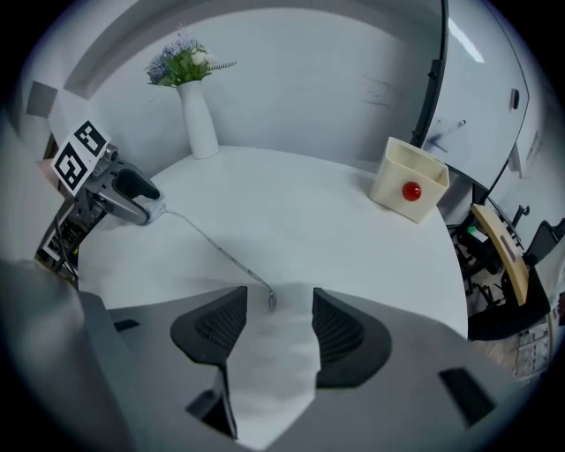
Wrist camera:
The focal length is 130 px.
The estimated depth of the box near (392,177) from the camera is 0.177 m.
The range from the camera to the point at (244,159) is 0.355 m.
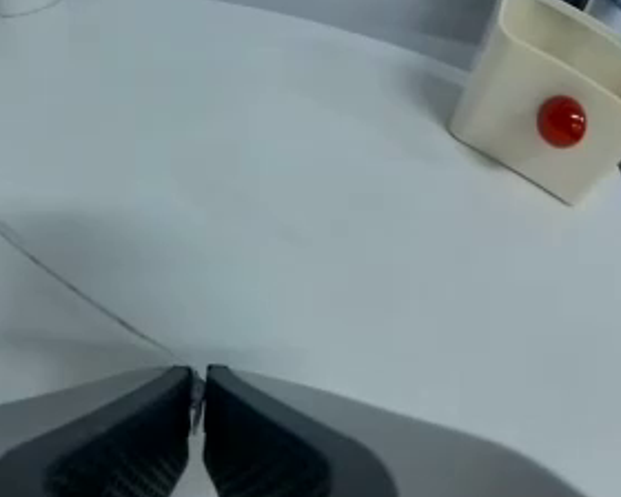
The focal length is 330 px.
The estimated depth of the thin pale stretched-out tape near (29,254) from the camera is 0.127 m.
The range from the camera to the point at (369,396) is 0.145 m.
